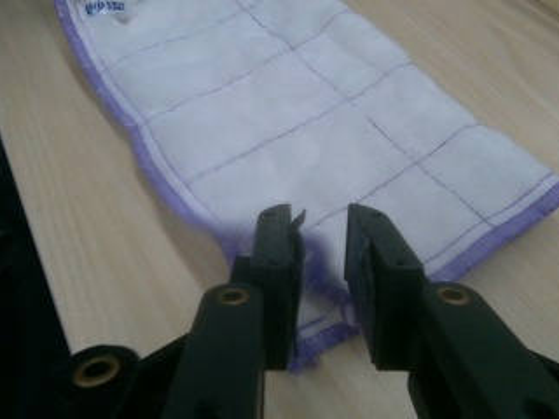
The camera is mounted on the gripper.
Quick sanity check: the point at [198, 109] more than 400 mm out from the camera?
No.
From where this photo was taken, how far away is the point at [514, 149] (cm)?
16.1 cm.
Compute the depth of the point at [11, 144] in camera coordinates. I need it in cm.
18.0 cm.
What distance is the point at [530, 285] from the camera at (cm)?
14.1 cm.
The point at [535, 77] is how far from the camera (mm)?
195 mm.
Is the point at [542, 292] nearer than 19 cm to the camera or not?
Yes.
